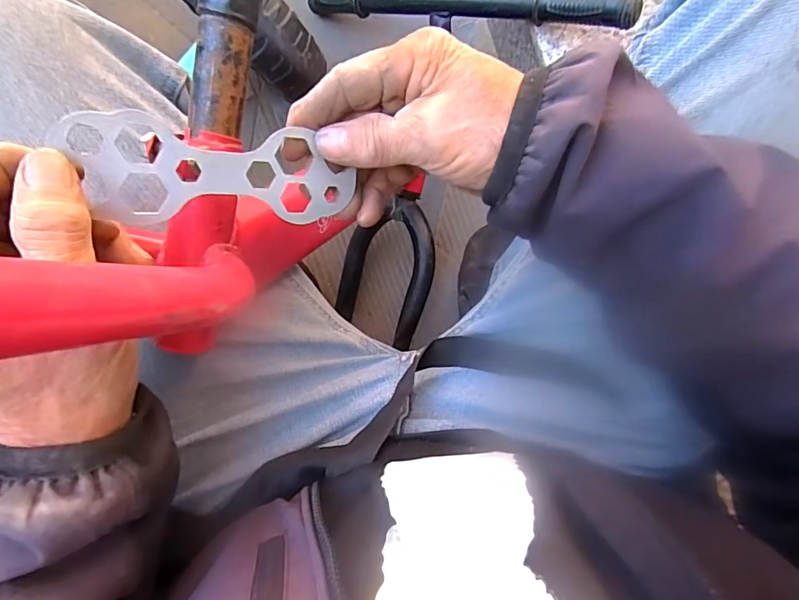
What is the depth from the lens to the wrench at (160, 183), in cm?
20.7
